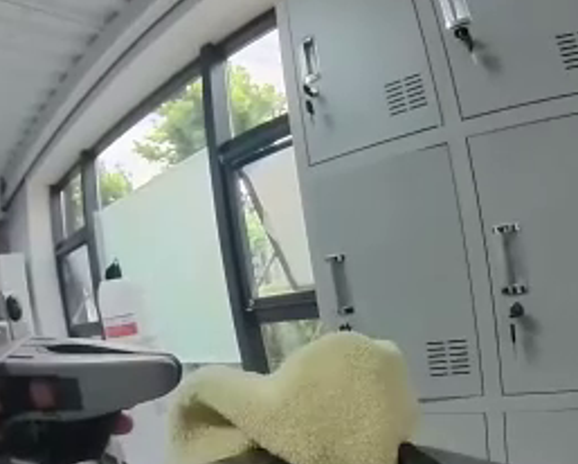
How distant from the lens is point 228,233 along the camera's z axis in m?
1.79

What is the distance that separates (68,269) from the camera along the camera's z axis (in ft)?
10.93

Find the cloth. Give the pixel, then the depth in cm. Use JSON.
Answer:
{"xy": [338, 404], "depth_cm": 8.8}

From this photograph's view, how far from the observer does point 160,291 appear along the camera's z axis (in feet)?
7.65

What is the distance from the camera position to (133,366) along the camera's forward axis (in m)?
0.19

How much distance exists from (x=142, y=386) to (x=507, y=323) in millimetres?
493

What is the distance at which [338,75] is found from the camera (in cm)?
63.3

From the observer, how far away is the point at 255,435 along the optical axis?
0.09m

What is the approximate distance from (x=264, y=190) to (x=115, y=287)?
0.90 m

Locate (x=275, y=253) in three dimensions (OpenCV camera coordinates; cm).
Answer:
(-7.2, 11.0, 178.0)

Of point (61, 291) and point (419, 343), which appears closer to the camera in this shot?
point (419, 343)

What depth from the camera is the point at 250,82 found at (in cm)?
186.5

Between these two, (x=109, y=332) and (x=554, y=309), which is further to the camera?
(x=109, y=332)

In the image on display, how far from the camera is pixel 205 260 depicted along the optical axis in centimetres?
201.7

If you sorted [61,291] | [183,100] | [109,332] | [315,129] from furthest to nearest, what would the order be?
[61,291], [183,100], [109,332], [315,129]

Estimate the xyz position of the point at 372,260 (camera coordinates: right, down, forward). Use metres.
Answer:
(0.143, 0.047, 0.571)

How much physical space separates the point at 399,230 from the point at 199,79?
1.97 metres

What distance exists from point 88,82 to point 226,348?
79.08 inches
